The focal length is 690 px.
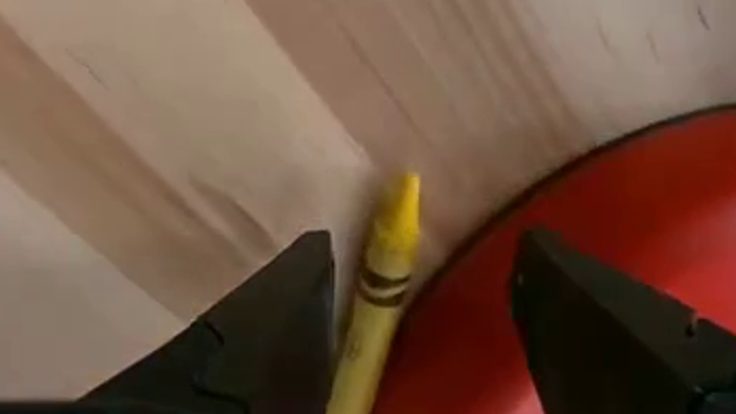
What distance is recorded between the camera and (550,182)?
0.13 meters

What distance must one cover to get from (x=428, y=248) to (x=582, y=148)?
3.5 centimetres

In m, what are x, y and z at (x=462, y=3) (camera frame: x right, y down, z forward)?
(0.015, -0.033, 0.108)

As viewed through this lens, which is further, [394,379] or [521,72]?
[394,379]

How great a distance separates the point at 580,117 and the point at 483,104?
0.02 meters

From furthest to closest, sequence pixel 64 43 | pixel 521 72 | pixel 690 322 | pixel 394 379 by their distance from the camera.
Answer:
pixel 394 379 > pixel 521 72 > pixel 64 43 > pixel 690 322

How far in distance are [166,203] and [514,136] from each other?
0.204 feet

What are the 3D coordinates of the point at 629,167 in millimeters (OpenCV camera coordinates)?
(46, -7, 121)

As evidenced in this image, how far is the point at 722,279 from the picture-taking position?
12.0cm

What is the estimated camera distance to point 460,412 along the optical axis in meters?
0.13

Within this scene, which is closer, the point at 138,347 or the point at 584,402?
the point at 584,402

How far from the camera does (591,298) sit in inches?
3.17

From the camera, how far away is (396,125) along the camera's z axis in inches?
4.60

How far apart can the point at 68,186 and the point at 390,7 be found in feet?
0.19

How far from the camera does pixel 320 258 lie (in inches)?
3.67

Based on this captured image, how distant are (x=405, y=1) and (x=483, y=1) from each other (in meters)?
0.01

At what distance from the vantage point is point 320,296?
8.5 cm

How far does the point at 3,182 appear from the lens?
0.10 metres

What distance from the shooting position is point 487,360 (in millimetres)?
124

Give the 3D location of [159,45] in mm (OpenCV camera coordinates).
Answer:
(-31, -24, 100)

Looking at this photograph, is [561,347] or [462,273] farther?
[462,273]

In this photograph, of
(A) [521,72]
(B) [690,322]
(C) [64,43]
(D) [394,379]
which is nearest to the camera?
(B) [690,322]

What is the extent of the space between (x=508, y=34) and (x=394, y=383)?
0.07 meters
